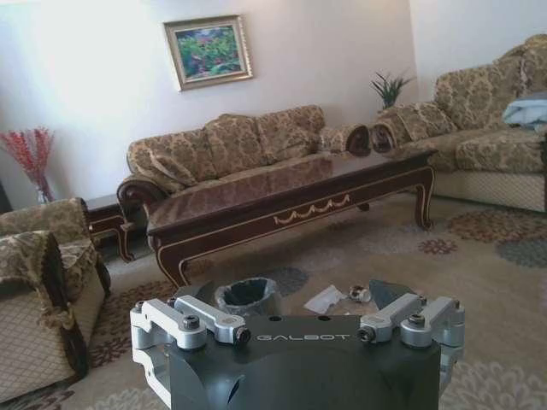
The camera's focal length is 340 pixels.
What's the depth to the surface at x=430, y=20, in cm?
The scene depth at the surface at x=430, y=20 is 396 centimeters.
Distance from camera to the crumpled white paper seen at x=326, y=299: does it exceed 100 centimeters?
yes
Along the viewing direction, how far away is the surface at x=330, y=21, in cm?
The surface at x=330, y=21 lies at roughly 386 centimeters from the camera.
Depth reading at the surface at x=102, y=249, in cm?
The range from the camera to the surface at x=102, y=249 is 332 centimeters.
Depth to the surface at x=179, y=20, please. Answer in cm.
In this image, the depth of the surface at x=179, y=20 is roughly 334 centimeters.
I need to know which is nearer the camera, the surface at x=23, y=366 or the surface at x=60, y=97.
For the surface at x=23, y=366 versus the surface at x=60, y=97, closer to the camera is the surface at x=23, y=366.
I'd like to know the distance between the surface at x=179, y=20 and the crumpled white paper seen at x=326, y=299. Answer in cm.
As the crow flies, the surface at x=179, y=20 to the crumpled white paper seen at x=326, y=299 is 313 centimeters.
